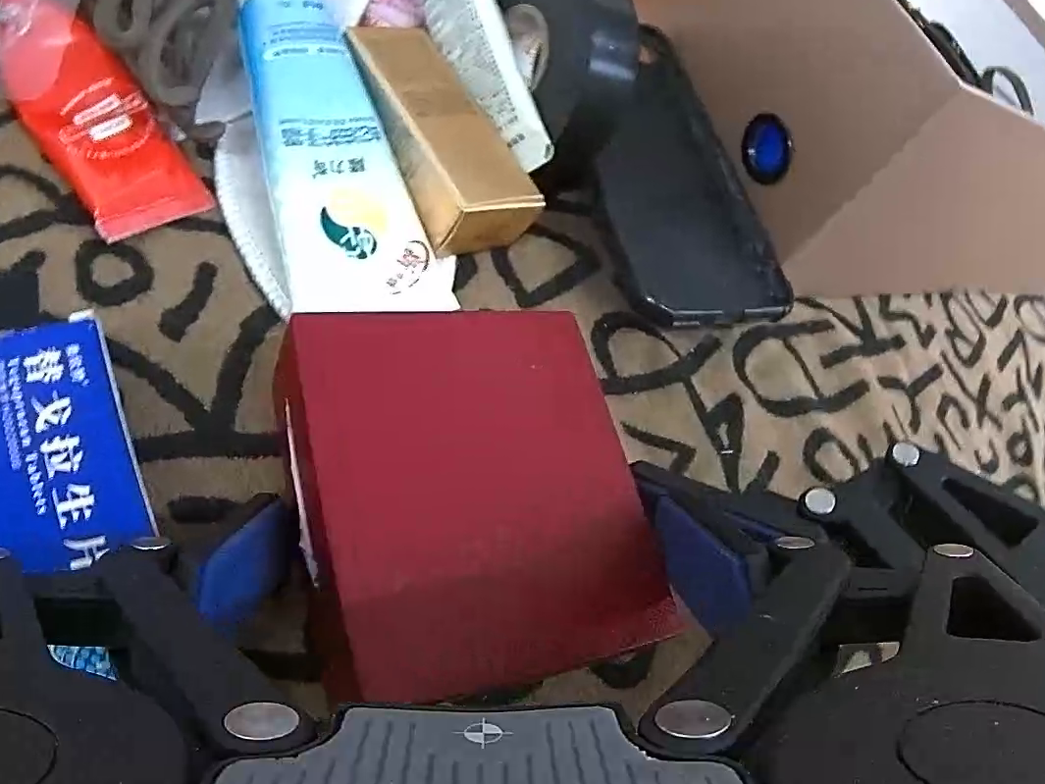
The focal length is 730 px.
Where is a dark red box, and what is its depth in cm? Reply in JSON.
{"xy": [468, 480], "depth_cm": 12.6}
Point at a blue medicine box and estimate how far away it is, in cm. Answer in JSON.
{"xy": [6, 461], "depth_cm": 12.4}
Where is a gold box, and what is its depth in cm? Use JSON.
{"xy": [447, 136], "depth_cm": 21.1}
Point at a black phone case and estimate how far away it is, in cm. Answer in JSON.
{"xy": [683, 195], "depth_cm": 24.6}
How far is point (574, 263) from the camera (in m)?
0.24
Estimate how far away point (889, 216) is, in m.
0.23
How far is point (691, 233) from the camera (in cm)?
23.8
